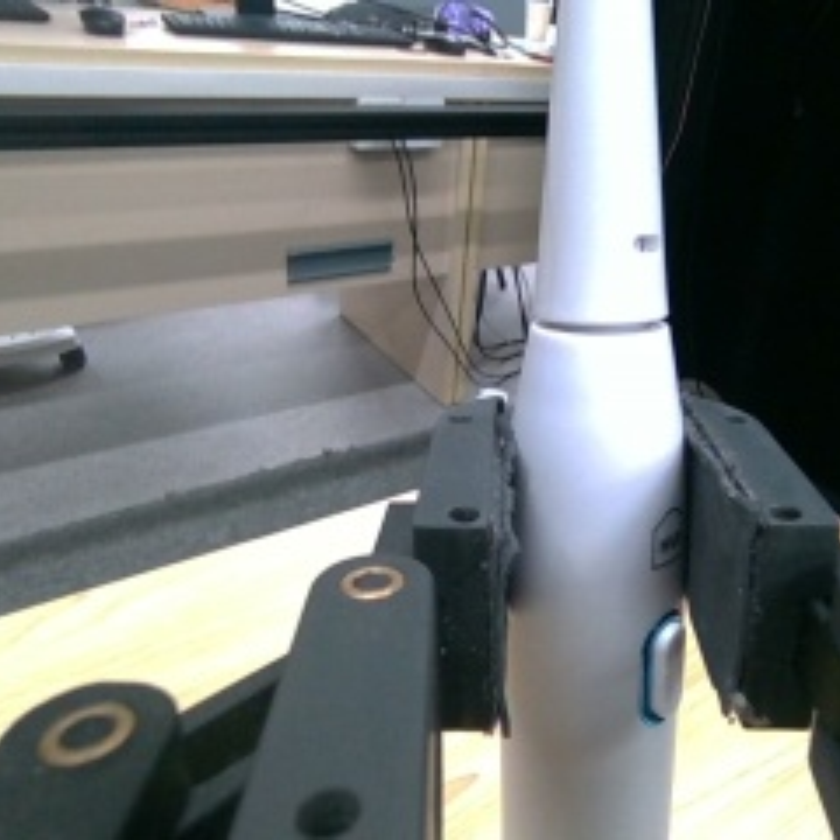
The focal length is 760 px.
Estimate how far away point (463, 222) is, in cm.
158.5
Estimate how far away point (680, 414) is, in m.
0.102
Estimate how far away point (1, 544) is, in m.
1.254
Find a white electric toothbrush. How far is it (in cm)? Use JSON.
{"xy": [596, 638], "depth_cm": 9.7}
